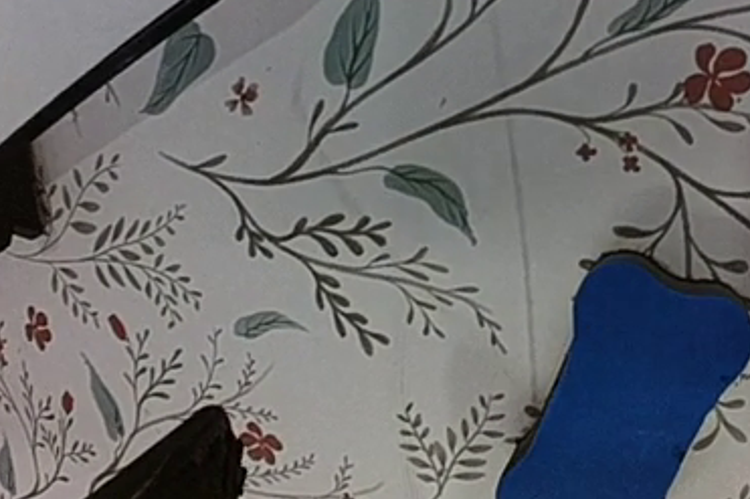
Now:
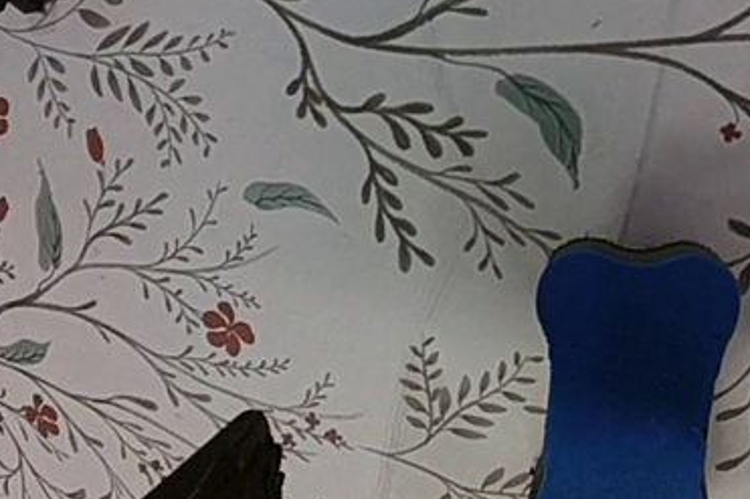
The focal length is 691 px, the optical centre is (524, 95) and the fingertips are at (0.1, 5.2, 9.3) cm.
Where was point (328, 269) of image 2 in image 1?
[314, 371]
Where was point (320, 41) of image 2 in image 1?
[246, 190]
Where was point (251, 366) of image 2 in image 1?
[288, 468]
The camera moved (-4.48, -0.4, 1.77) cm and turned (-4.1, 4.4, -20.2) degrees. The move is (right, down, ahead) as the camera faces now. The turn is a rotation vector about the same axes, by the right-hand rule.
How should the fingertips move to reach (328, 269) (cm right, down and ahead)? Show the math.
Match in image 1: (314, 371)
Lens distortion: too large to triangulate
Depth by eye ≈ 15.2 cm
Right of the camera ≈ -4.5 cm
Down from the camera ≈ 4.0 cm
Offset = (right, down, depth) - fingertips = (-4.5, 4.0, 15.2) - (0.1, 5.2, 9.3) = (-4.6, -1.2, 5.9) cm
Between the fingers? no
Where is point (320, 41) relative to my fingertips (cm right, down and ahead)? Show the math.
Match in image 1: (246, 190)
Lens distortion: too large to triangulate
Depth by eye ≈ 15.5 cm
Right of the camera = (x - centre x) · depth / focal length = (320 - 524) · 15.5 / 691 = -4.6 cm
Down from the camera = (y - centre y) · depth / focal length = (41 - 95) · 15.5 / 691 = -1.2 cm
Offset = (right, down, depth) - fingertips = (-4.6, -1.2, 15.5) - (0.1, 5.2, 9.3) = (-4.7, -6.4, 6.2) cm
Between the fingers? no
